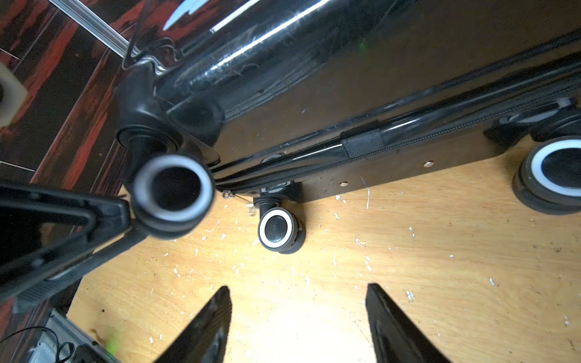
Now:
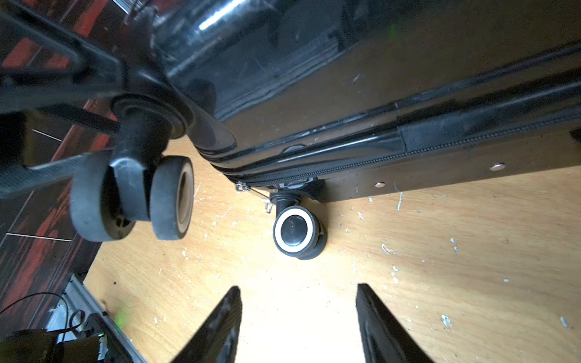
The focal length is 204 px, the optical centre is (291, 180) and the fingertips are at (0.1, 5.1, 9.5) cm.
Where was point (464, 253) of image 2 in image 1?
[420, 238]
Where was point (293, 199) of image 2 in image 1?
[274, 202]
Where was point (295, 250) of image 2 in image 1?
[277, 245]
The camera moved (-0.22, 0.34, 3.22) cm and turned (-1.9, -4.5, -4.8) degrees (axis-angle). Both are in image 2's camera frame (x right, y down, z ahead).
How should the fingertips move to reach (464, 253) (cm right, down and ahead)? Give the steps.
Same point in image 1: (420, 238)
Lens distortion: small
With the camera's turn undone = (420, 238) rotated by (1.9, 4.5, 4.8) degrees = (437, 245)
Parallax in x = 437 - 464 = -27 px
Pixels from centre = 437 - 291 = 146 px
Depth = (focal length * move right - pixels from centre * move ahead) / parallax = (204 * (-0.22) - 146 * 3.22) / (-27) = (-44.88 - 470.12) / (-27) = -515 / (-27) = 19.1 cm
Right of the camera: about 16.3 cm
Down from the camera: about 6.5 cm
Offset = (right, down, depth) - fingertips = (16.3, 6.5, 19.1) - (0.1, 5.1, 9.5) = (16.2, 1.4, 9.6) cm
Would the fingertips close on that exact spot? no
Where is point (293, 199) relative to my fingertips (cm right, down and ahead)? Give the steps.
Same point in image 1: (274, 202)
Lens distortion: small
With the camera's turn undone = (274, 202) rotated by (1.9, 4.5, 4.8) degrees = (289, 194)
Parallax in y = 194 - 199 = -5 px, too small to triangulate
Estimated depth: about 25.0 cm
Right of the camera: about 0.2 cm
Down from the camera: about 2.1 cm
Offset = (right, down, depth) - fingertips = (0.2, 2.1, 25.0) - (0.1, 5.1, 9.5) = (0.1, -3.0, 15.5) cm
Would the fingertips close on that exact spot? no
